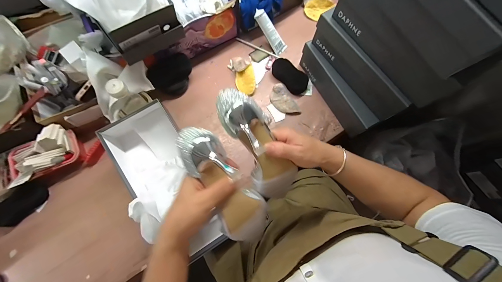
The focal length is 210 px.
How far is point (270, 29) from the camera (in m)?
0.662
